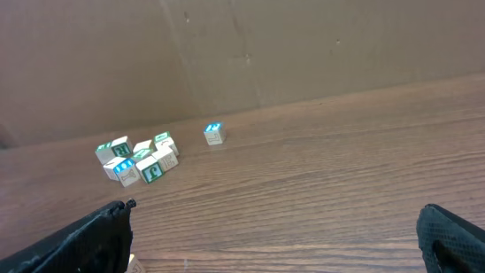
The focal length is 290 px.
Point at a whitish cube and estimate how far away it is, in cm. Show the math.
Position in the image: (164, 154)
Edge pixels: (159, 149), (172, 168)
Apparent span = √((172 − 159)² + (168 − 149)²) = 23 px
True span ≈ 4.1 cm
Distance = focal length × true span / apparent span = 290 × 4.1 / 23 = 51.7 cm
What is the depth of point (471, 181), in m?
0.327
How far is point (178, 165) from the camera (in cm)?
51.2
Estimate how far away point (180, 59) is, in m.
0.637
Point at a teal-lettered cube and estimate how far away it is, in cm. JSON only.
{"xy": [104, 153], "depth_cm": 57.7}
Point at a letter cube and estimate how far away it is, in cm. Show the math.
Position in the image: (148, 167)
Edge pixels: (144, 160), (155, 179)
Apparent span = √((155 − 144)² + (179 − 160)²) = 22 px
True span ≈ 3.7 cm
Distance = focal length × true span / apparent span = 290 × 3.7 / 22 = 48.8 cm
